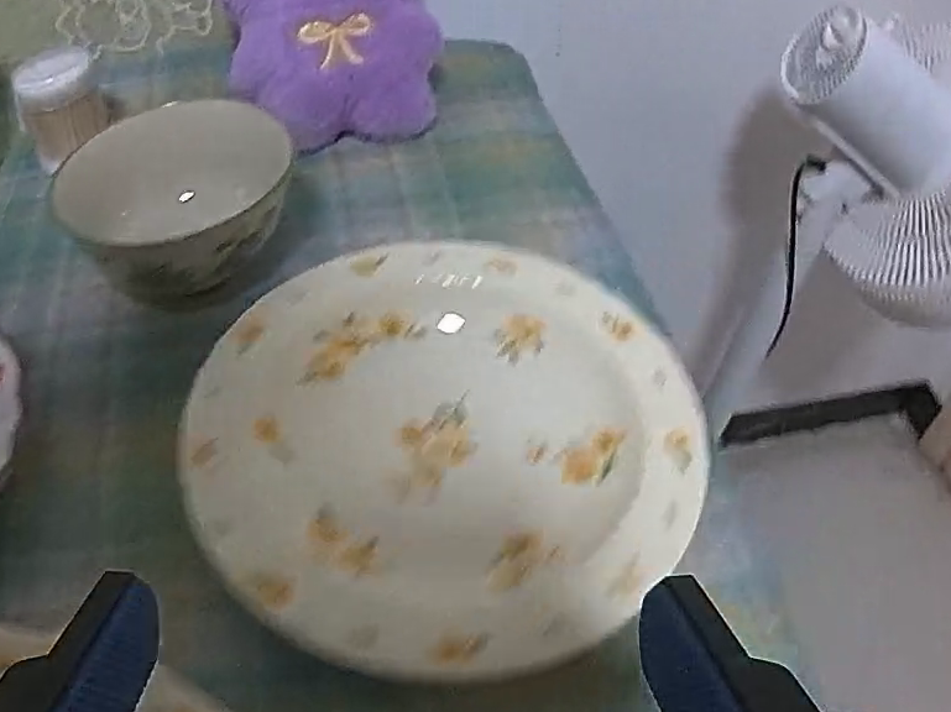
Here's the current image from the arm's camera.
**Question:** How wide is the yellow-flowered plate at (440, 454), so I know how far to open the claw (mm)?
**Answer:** 206 mm.

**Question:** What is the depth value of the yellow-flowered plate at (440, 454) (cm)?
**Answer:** 32.0 cm.

